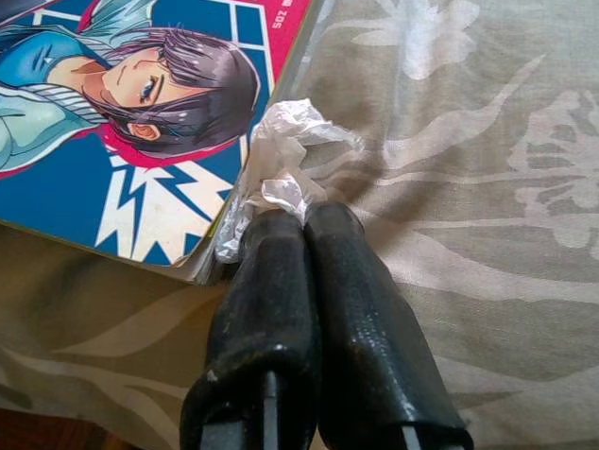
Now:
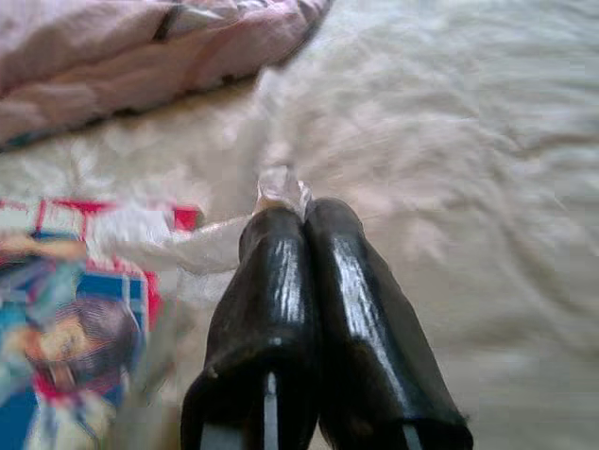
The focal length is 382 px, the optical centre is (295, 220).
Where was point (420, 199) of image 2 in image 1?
out of view
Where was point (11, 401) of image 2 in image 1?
[72, 152]
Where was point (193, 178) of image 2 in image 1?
out of view
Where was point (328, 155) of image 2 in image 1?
out of view
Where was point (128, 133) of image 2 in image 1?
out of view
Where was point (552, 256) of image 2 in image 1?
out of view
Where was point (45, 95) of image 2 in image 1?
out of view
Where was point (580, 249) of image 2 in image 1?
out of view
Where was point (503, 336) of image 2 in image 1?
out of view
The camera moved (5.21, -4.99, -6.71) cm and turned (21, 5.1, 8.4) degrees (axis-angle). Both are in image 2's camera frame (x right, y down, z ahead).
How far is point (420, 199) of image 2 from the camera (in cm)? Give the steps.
In image 1: out of view, so can't triangulate
Depth ≈ 25.0 cm
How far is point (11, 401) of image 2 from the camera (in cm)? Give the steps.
In image 1: (72, 152)
Lens distortion: small
Corrected for the turn = (72, 152) rotated by (-21, -5.1, -8.4) degrees = (21, 332)
Disparity in y = 332 - 401 = -69 px
Pixels from centre = 332 - 220 = 112 px
Depth = (focal length · move down - pixels from centre · move ahead) / disparity = (382 · (-4.99) - 112 · (-6.71)) / (-69) = (-1906.18 - (-751.52)) / (-69) = -1154.66 / (-69) = 16.7 cm
